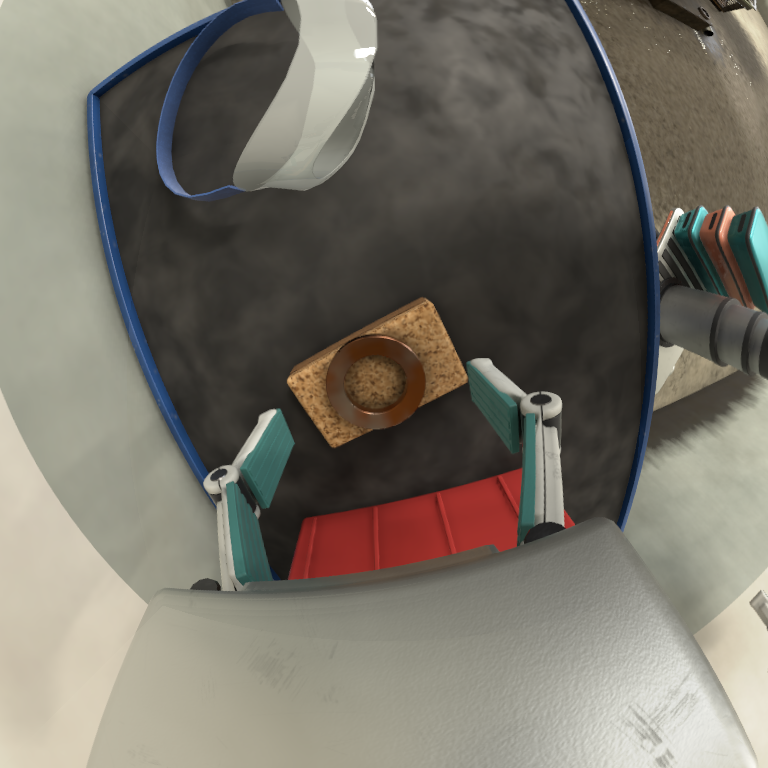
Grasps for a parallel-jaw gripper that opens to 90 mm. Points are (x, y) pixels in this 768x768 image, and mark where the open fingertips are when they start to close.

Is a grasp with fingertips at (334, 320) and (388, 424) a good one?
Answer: Yes

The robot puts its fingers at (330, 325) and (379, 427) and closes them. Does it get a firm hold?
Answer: Yes

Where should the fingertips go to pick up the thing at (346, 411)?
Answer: [[315, 335], [369, 434]]

